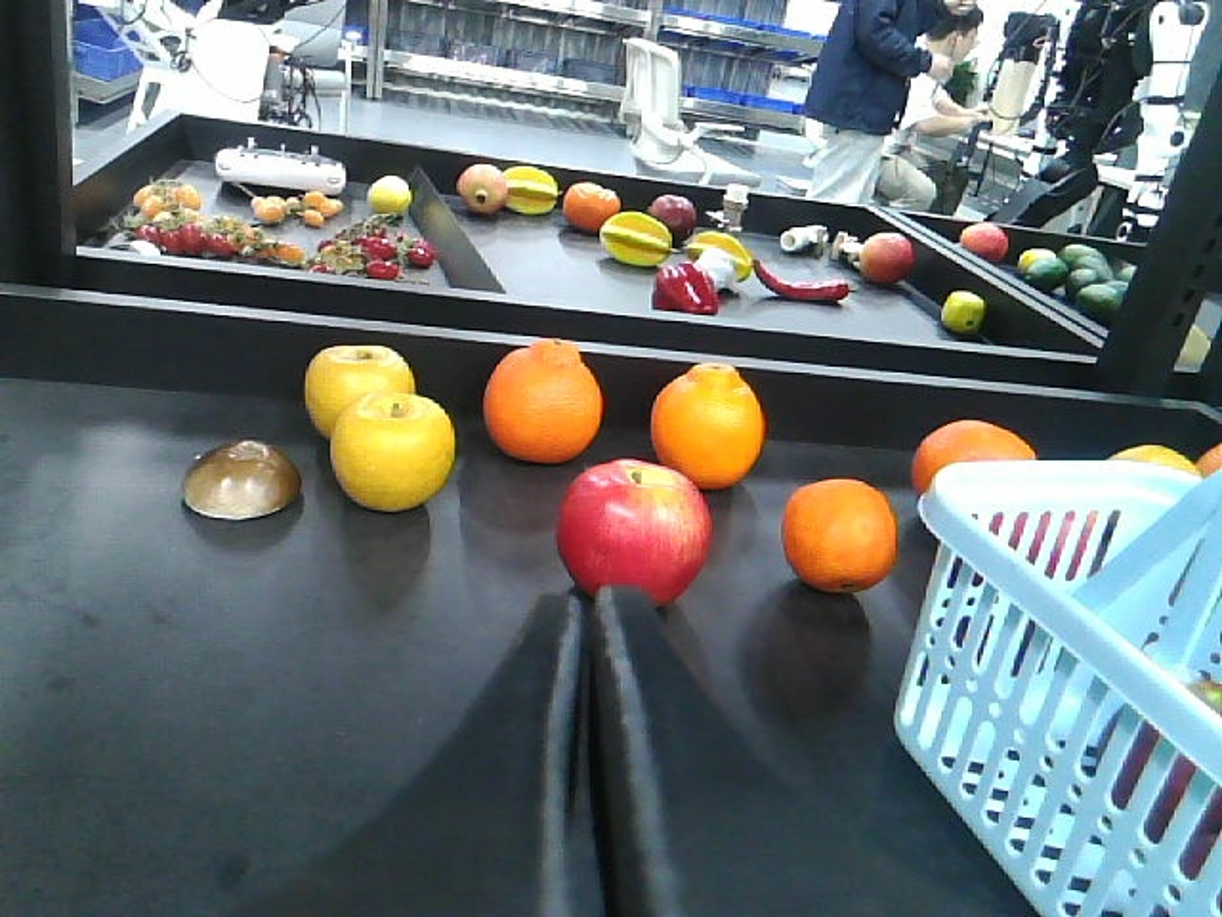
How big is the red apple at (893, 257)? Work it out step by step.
Physical size ≈ 7.8 cm
Edges: (860, 257), (913, 257)
Size in pixels = 913 - 860 = 53 px
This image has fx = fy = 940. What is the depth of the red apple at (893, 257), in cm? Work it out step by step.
Depth = focal length * physical size / size in pixels = 940 * 7.8 / 53 = 138.3 cm
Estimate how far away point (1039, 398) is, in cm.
90.9
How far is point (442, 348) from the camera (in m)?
0.783
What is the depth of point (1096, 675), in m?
0.368
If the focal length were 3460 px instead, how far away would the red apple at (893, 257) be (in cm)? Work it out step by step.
Depth = focal length * physical size / size in pixels = 3460 * 7.8 / 53 = 509.2 cm
